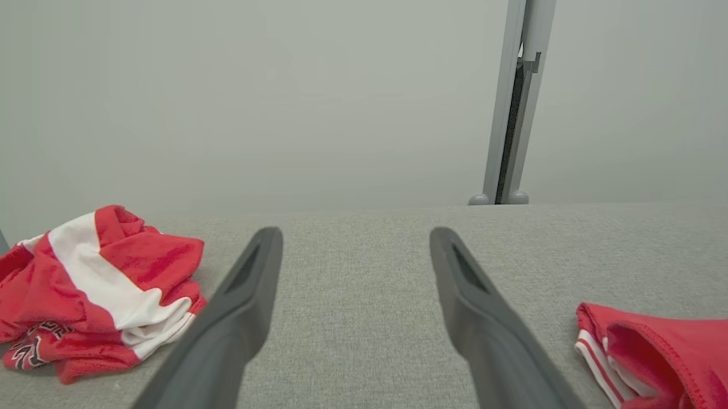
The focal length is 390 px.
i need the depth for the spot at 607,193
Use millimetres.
The spot at 607,193 sits about 799mm away.

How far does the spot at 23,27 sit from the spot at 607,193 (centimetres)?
I get 113.6cm.

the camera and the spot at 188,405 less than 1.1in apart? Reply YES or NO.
NO

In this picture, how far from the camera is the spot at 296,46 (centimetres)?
About 67.6cm.

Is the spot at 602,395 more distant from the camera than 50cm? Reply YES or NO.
NO

